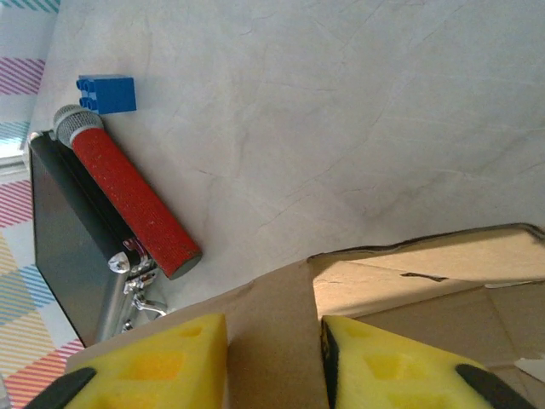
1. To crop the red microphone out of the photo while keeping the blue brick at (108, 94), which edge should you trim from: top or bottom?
bottom
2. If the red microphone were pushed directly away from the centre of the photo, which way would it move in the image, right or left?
left
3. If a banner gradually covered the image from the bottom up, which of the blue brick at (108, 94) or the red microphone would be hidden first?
the red microphone
